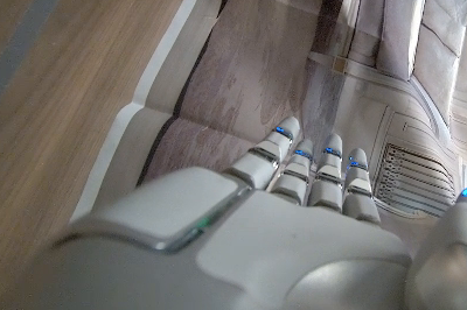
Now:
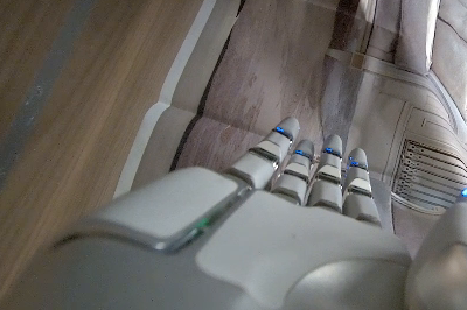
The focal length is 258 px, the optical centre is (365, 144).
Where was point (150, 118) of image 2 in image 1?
[121, 118]
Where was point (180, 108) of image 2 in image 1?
[155, 109]
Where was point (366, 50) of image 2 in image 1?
[347, 54]
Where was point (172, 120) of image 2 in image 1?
[145, 121]
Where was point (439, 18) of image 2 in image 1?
[423, 24]
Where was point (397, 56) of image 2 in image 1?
[379, 61]
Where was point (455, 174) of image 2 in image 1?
[436, 178]
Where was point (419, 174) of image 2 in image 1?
[401, 178]
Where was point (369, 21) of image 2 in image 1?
[351, 26]
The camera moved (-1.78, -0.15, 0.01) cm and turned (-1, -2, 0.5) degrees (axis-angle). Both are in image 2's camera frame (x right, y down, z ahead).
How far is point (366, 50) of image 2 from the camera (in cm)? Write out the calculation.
Match in image 1: (347, 54)
Lens distortion: small, but non-square pixels can throw off triangulation
Depth ≈ 47.3 cm
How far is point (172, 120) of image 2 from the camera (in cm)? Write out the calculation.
Match in image 1: (145, 121)
Lens distortion: small
With the camera's turn undone = (145, 121) rotated by (1, 2, -0.5) degrees = (160, 119)
Disparity in x = 160 - 172 = -12 px
Pixels from centre = 160 - 365 = -205 px
Depth = (focal length × move right - pixels from centre × move ahead) / disparity = (258 × (-1.78) - (-205) × 0.01) / (-12) = (-459.24 - (-2.05)) / (-12) = -457.19 / (-12) = 38.1 cm
